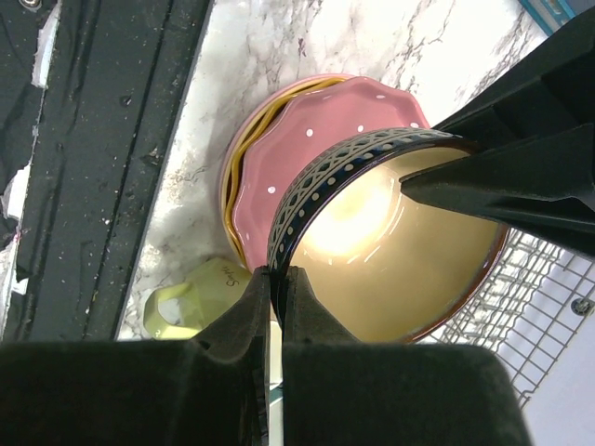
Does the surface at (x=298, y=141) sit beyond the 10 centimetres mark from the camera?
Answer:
yes
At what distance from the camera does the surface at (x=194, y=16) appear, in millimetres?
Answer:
Depth: 262 millimetres.
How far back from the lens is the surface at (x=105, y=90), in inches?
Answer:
The surface at (x=105, y=90) sits about 10.1 inches away.
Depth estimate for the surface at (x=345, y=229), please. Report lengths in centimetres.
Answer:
Around 18.9 centimetres.
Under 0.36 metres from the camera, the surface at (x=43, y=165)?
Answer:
yes
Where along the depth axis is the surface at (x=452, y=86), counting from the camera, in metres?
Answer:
The surface at (x=452, y=86) sits about 0.387 metres away.
